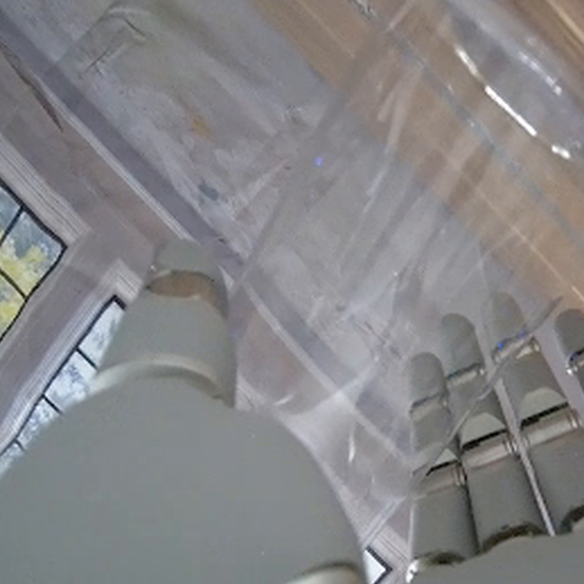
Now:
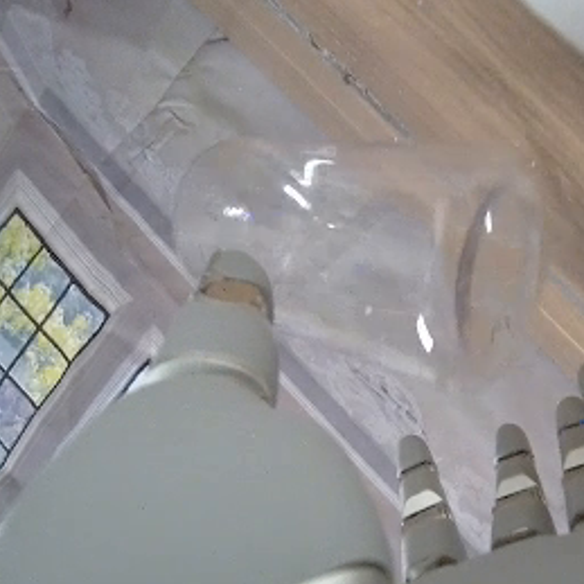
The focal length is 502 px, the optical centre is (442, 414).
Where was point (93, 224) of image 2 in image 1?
[40, 144]
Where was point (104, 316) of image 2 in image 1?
[62, 248]
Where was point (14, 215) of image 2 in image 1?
out of view
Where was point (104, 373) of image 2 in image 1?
[67, 309]
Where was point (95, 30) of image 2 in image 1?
out of view
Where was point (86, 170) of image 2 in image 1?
[27, 81]
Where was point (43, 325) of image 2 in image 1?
out of view
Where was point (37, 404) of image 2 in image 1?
out of view
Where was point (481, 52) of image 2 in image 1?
out of view
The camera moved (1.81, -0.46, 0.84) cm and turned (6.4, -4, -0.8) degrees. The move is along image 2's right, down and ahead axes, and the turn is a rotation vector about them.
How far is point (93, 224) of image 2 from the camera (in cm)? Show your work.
Same point in image 1: (40, 144)
Lens distortion: small, but non-square pixels can throw off triangulation
Depth by eye: about 55.7 cm
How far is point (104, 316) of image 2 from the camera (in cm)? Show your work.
Same point in image 1: (62, 248)
Lens distortion: small, but non-square pixels can throw off triangulation
Depth by eye: about 55.8 cm
